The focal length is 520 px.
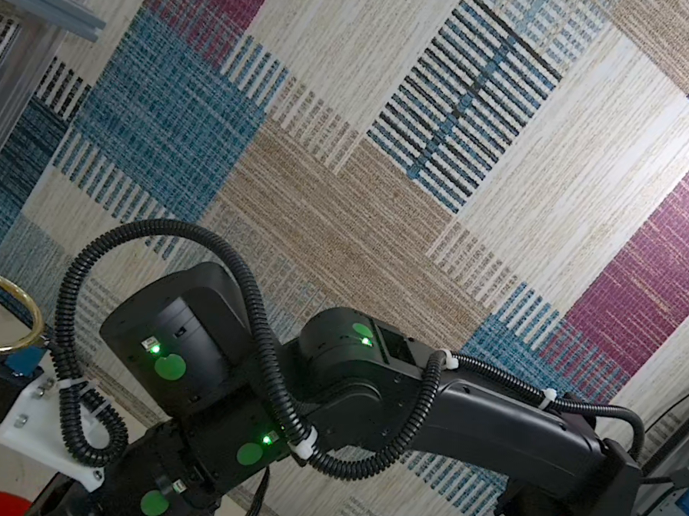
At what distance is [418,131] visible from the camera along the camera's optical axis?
2.298ft

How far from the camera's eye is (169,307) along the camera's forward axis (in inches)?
11.39

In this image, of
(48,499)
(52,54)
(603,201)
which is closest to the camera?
(48,499)

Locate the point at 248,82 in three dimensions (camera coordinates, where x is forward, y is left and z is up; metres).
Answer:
(0.748, 0.121, 0.218)

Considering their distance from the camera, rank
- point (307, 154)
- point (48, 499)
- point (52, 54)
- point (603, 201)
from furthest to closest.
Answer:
point (52, 54) → point (307, 154) → point (603, 201) → point (48, 499)

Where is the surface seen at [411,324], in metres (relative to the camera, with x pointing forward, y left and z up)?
(0.732, -0.098, -0.090)

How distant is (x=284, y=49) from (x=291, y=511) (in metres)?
0.634

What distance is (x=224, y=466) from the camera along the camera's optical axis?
0.316 meters

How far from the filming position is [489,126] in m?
0.679

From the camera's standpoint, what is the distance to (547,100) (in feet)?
2.160

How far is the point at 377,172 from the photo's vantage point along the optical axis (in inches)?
28.32

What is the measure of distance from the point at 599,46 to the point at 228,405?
1.996 feet

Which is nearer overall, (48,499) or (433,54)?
(48,499)

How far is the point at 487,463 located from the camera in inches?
13.84

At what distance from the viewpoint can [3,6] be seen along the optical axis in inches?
29.66

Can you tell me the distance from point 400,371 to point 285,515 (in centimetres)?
59.8

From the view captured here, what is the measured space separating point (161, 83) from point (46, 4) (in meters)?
0.143

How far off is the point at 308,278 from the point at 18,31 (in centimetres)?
48.4

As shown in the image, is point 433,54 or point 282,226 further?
point 282,226

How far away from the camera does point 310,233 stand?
0.750 meters

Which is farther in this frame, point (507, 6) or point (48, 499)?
point (507, 6)

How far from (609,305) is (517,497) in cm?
35.9

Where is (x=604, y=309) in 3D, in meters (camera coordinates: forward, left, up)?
(0.671, -0.364, -0.066)
